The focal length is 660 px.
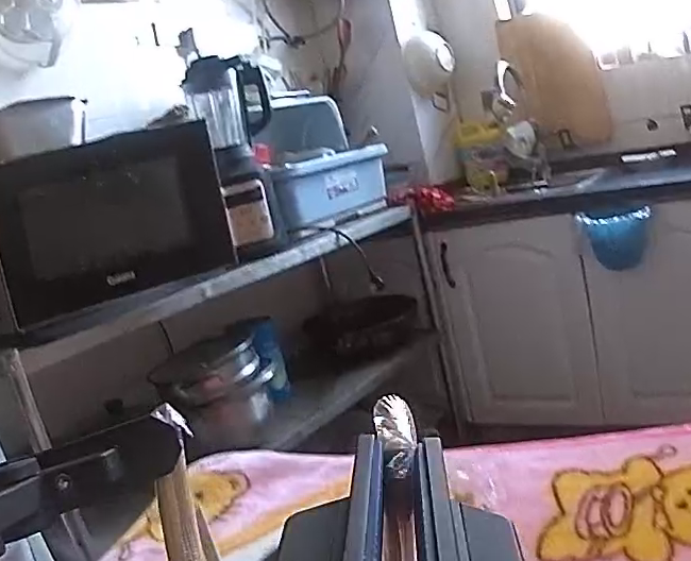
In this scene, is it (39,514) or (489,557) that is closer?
(489,557)

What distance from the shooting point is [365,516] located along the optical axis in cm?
9.3

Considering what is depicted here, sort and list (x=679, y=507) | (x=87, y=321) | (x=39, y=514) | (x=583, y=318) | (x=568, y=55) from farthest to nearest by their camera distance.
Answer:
(x=568, y=55), (x=583, y=318), (x=87, y=321), (x=679, y=507), (x=39, y=514)

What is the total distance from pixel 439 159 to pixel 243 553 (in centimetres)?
165.2

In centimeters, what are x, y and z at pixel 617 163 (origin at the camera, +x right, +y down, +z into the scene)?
(82.2, -36.4, 184.7)

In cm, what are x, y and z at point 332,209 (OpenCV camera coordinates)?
(-3.3, -17.2, 158.4)

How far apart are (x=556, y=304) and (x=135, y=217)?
108.0cm

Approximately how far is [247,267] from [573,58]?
4.347 feet

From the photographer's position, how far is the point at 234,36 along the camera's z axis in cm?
179.5

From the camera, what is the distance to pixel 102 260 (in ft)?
3.211

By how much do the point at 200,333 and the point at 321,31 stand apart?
1039mm

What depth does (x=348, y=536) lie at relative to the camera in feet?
0.294

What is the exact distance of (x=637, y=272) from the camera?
1.464 metres

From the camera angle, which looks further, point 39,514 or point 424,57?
point 424,57

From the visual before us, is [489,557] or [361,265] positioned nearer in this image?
[489,557]

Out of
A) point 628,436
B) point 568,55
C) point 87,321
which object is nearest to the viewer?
point 628,436

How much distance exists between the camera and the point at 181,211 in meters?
1.047

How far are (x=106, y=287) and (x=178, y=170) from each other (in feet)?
0.730

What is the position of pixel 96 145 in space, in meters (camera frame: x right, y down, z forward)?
(-0.394, -0.213, 0.962)

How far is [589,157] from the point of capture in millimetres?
1948

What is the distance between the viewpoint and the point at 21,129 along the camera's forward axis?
926 mm

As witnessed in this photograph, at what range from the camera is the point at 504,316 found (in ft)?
5.623

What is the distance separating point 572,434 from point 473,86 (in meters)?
1.191
